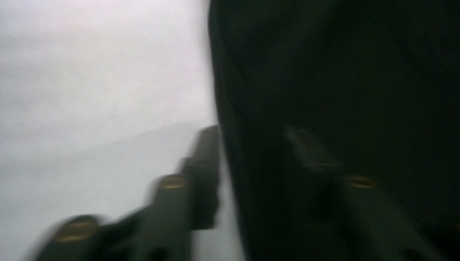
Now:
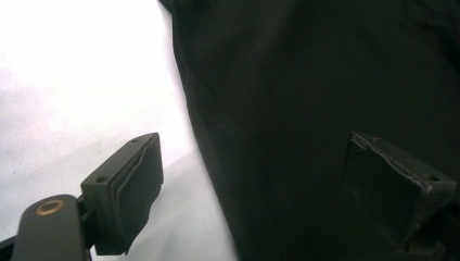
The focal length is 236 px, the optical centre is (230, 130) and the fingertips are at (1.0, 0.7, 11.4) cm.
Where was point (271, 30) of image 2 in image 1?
[311, 21]
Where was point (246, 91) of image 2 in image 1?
[277, 81]
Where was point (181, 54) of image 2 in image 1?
[216, 29]
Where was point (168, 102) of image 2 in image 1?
[194, 77]
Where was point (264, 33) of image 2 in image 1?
[303, 22]
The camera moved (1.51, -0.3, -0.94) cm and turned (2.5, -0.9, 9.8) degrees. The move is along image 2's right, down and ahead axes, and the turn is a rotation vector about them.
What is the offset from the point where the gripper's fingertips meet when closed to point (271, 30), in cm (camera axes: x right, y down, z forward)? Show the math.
In image 1: (311, 21)
Lens distortion: small
Corrected for the turn = (311, 21) rotated by (-2.5, 0.9, -9.8) degrees = (295, 21)
Shift in x = 295 − 271 = 24 px
Pixels from centre = 295 − 230 = 65 px
Depth = (focal length × move right − pixels from centre × move ahead) / shift = (236 × 1.51 − 65 × (-0.94)) / 24 = (356.36 − (-61.1)) / 24 = 417.46 / 24 = 17.4 cm
Right of the camera = (x − centre x) × depth / focal length = (271 − 230) × 17.4 / 236 = 3.0 cm
Down from the camera = (y − centre y) × depth / focal length = (30 − 130) × 17.4 / 236 = -7.4 cm
From the fingertips = (right, down, depth) − fingertips = (3.0, -7.4, 17.4) − (1.0, 0.7, 11.4) = (2.0, -8.1, 6.0) cm
Would the fingertips close on that exact spot? no
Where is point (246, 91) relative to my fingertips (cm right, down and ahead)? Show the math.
In image 1: (277, 81)
Lens distortion: small
Corrected for the turn = (277, 81) rotated by (-2.5, 0.9, -9.8) degrees = (272, 84)
Shift in x = 272 − 246 = 26 px
Pixels from centre = 272 − 230 = 42 px
Depth = (focal length × move right − pixels from centre × move ahead) / shift = (236 × 1.51 − 42 × (-0.94)) / 26 = (356.36 − (-39.48)) / 26 = 395.84 / 26 = 15.2 cm
Right of the camera = (x − centre x) × depth / focal length = (246 − 230) × 15.2 / 236 = 1.0 cm
Down from the camera = (y − centre y) × depth / focal length = (91 − 130) × 15.2 / 236 = -2.5 cm
From the fingertips = (right, down, depth) − fingertips = (1.0, -2.5, 15.2) − (1.0, 0.7, 11.4) = (0.0, -3.2, 3.8) cm
Would the fingertips close on that exact spot? no
